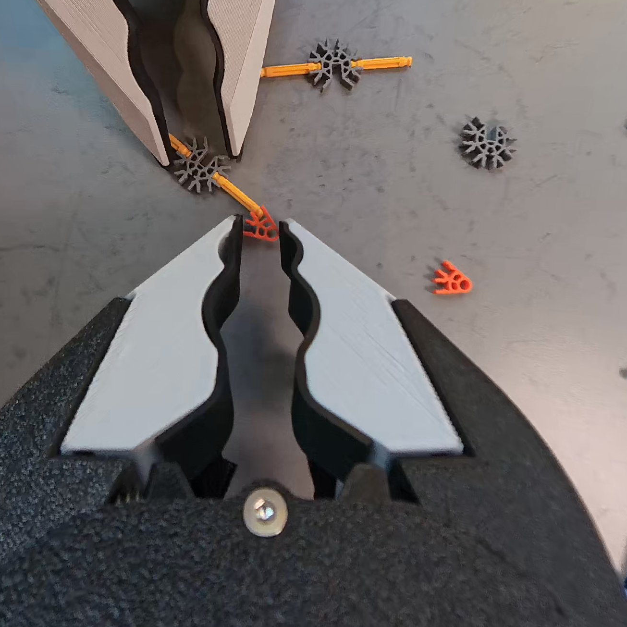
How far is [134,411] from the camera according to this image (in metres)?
0.068

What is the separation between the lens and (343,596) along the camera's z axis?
50 millimetres

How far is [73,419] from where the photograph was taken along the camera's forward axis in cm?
6.6

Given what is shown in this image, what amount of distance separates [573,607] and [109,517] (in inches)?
2.31

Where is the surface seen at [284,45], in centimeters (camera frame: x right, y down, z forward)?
(-1.3, -11.3, 14.9)

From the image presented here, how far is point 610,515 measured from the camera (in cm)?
17.9

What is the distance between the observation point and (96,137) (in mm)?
140

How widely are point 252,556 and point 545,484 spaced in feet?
0.150

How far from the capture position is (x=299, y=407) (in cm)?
7.7

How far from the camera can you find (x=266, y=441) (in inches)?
6.21

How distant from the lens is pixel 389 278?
0.162 metres

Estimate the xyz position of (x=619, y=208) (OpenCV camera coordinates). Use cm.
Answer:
(12.4, -4.6, 17.4)

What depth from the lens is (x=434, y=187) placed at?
16.2 centimetres

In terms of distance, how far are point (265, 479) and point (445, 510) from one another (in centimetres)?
10.7

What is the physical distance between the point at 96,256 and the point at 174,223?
34 mm

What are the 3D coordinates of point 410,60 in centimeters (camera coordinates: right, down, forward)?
(3.9, -10.6, 15.4)

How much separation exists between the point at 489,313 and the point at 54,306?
0.573 ft
